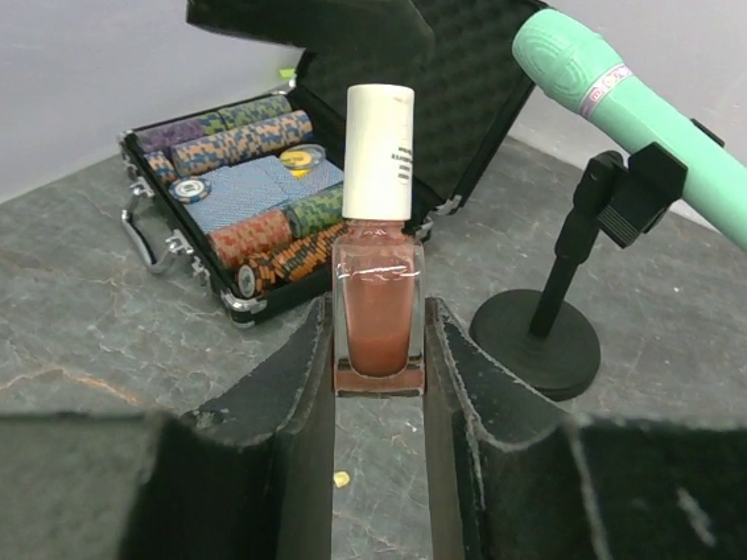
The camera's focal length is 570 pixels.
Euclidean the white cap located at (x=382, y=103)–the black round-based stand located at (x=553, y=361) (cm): 37.8
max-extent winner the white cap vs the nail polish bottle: nail polish bottle
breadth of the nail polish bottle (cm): 1.8
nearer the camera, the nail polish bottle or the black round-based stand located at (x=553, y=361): nail polish bottle
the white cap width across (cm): 1.5
